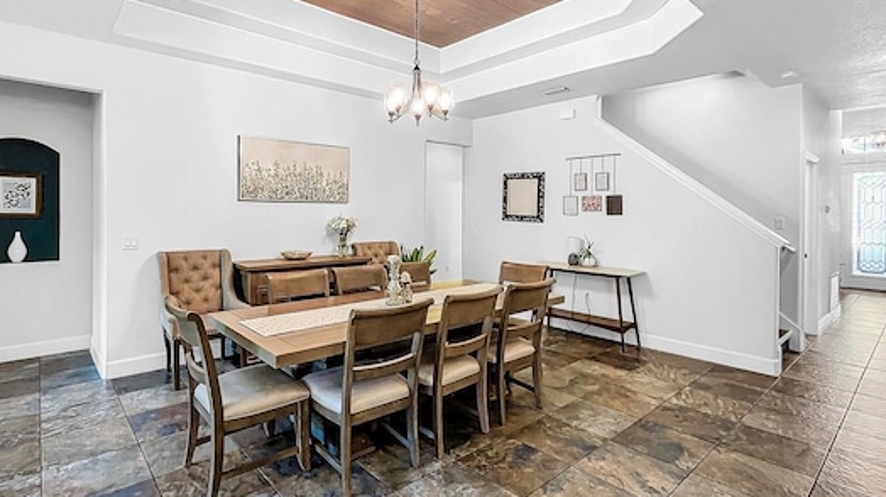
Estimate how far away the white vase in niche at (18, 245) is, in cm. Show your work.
Edge pixels: (20, 232), (9, 259)
True size: about 26.7 cm
Size in pixels = sqrt((20 - 9)^2 + (259 - 232)^2) = 29 px
Focal length: about 470 px
Distance = focal length * true size / size in pixels = 470 * 26.7 / 29 = 432.7 cm
